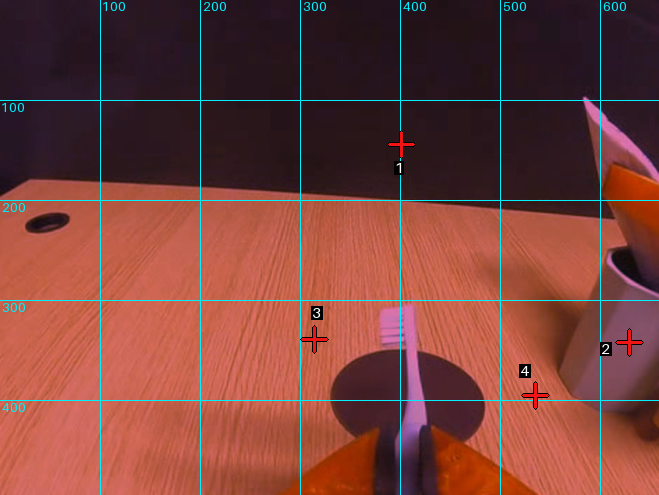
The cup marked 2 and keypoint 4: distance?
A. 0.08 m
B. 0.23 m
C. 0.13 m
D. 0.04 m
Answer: A. 0.08 m
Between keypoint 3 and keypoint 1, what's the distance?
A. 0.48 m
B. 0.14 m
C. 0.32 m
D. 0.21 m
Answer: C. 0.32 m
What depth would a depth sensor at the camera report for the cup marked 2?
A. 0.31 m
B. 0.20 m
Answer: B. 0.20 m
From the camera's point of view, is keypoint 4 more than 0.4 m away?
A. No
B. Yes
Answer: A. No
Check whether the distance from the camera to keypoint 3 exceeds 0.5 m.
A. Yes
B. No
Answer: B. No
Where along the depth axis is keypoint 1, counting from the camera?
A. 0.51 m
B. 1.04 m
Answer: A. 0.51 m
